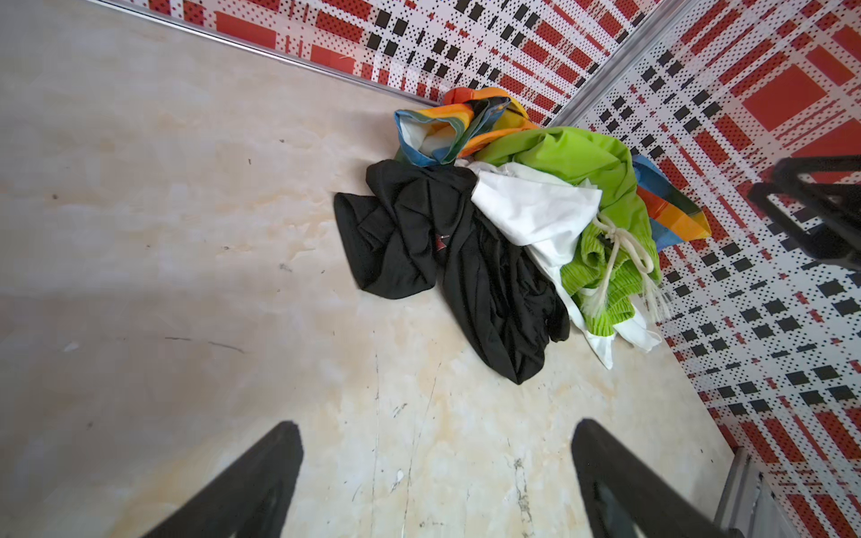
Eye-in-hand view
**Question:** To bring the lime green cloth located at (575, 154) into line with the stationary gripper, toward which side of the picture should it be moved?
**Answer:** left

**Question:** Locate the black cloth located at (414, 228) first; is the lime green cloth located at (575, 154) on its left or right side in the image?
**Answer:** right

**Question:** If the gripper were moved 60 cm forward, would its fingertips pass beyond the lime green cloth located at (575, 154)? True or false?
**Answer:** true

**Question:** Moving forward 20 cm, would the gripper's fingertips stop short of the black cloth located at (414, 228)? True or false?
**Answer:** true

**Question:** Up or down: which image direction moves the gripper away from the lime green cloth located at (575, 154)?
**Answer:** down

